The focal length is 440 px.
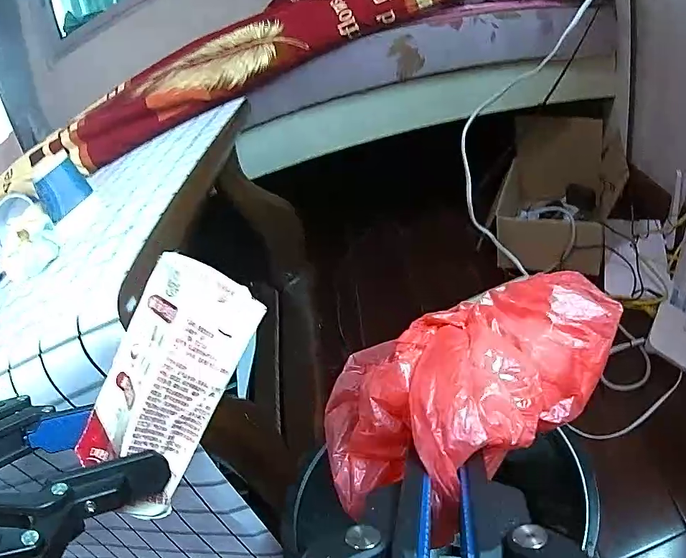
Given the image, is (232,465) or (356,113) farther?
(356,113)

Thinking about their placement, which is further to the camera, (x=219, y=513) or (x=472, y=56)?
(x=472, y=56)

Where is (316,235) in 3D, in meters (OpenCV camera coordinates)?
(-0.070, -0.109, 1.116)

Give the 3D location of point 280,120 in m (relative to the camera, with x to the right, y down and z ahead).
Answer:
(-0.121, -0.286, 0.762)

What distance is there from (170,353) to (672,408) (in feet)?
2.069

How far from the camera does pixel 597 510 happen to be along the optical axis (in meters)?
0.231

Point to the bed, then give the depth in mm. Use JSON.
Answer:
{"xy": [363, 6], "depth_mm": 648}

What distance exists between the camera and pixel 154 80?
2.379 feet

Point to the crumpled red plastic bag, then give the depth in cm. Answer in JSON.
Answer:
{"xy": [478, 373], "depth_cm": 10.6}

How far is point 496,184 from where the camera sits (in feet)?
3.356

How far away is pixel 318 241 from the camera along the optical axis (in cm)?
109.2

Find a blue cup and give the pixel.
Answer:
(65, 186)

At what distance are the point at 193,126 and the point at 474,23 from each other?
0.493m

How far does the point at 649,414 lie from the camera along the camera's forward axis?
483 mm

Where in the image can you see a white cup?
[13, 209]

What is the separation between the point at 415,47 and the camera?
68.9 centimetres

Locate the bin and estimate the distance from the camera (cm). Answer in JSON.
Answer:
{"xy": [585, 487], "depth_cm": 24.5}

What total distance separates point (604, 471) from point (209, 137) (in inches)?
25.46

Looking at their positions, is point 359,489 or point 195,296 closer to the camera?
point 359,489

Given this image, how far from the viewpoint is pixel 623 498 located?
0.416 metres

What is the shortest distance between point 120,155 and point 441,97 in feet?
1.953

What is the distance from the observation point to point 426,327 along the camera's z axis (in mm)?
128

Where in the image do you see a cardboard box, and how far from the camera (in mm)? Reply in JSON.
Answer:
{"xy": [545, 192], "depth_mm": 880}
